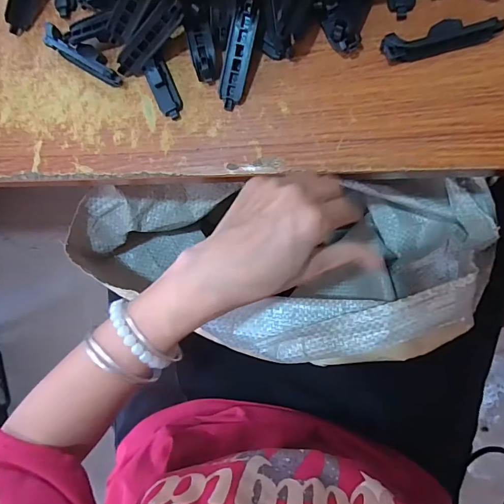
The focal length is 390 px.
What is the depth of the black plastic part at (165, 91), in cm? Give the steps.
Edge pixels: (151, 59), (177, 119)
Physical size ~ 5.1 cm
Size in the image = sqrt((177 - 151)**2 + (119 - 59)**2) = 65 px
Depth = focal length * physical size / size in the image = 390 * 5.1 / 65 = 30.6 cm
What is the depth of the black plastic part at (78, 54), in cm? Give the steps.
Edge pixels: (44, 33), (122, 80)
Physical size ~ 7.2 cm
Size in the image = sqrt((122 - 44)**2 + (80 - 33)**2) = 91 px
Depth = focal length * physical size / size in the image = 390 * 7.2 / 91 = 30.9 cm
